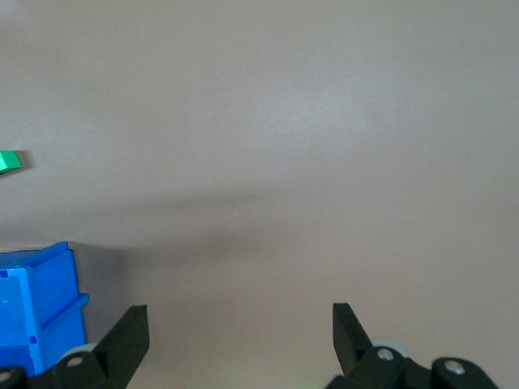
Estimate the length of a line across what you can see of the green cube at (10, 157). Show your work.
Actual size ≈ 4.1 cm
Edge pixels: (10, 150), (10, 171)
Size in the image = 171 − 150 = 21 px
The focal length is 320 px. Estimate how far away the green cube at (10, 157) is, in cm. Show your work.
Depth = focal length × actual size / size in the image = 320 × 4.1 / 21 = 62.5 cm
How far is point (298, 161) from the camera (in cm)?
60.2
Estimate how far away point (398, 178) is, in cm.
60.1
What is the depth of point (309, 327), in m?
0.654
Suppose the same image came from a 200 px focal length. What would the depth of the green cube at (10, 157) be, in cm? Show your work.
Depth = focal length × actual size / size in the image = 200 × 4.1 / 21 = 39.0 cm
